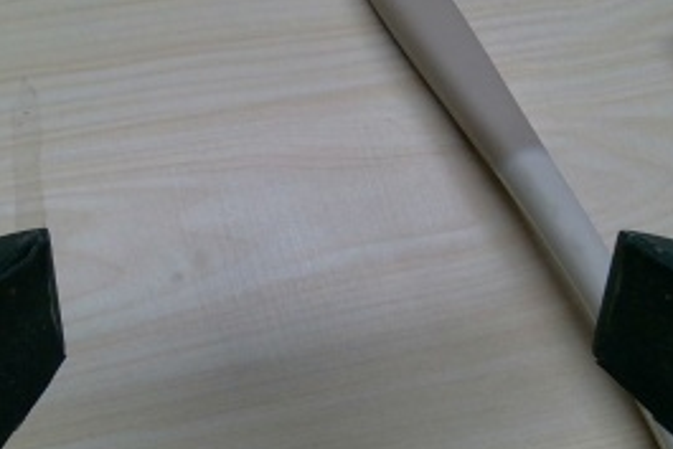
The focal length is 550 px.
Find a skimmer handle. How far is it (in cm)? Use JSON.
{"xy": [488, 107], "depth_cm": 17.5}
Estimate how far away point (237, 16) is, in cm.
21.1
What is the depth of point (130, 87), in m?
0.199
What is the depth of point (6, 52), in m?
0.206
